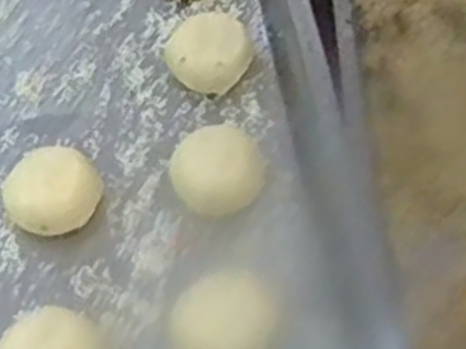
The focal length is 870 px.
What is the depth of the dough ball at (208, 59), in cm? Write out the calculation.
Endpoints: (163, 54), (253, 54)
Actual size: about 5.5 cm
Apparent size = 253 - 163 = 90 px
Distance from the camera = focal length * actual size / apparent size = 870 * 5.5 / 90 = 53.2 cm
